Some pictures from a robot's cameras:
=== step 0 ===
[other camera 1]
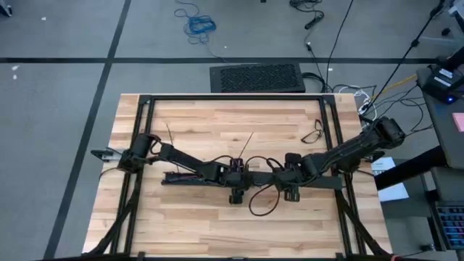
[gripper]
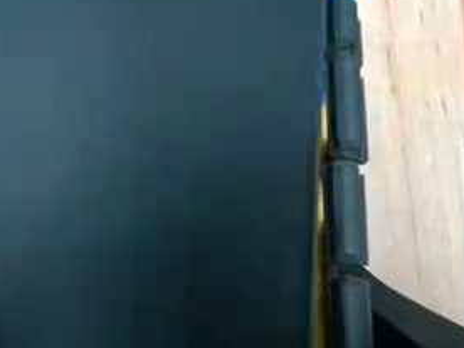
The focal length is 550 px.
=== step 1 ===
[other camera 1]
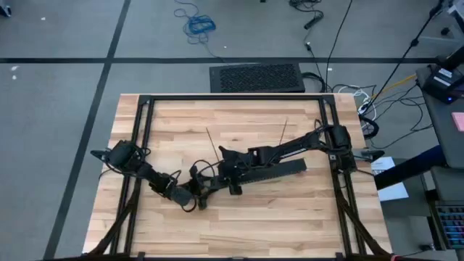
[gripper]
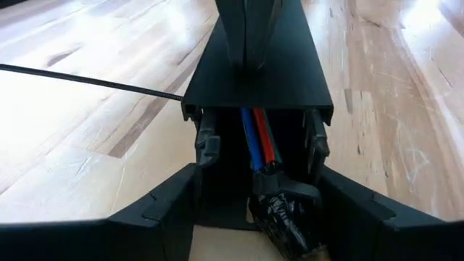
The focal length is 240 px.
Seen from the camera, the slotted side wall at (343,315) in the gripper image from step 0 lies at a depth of 7.5cm.
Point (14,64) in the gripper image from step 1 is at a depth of 21.6cm.
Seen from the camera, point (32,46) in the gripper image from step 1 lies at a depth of 24.3cm.
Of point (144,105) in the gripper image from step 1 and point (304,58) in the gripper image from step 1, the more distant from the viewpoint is point (144,105) in the gripper image from step 1.
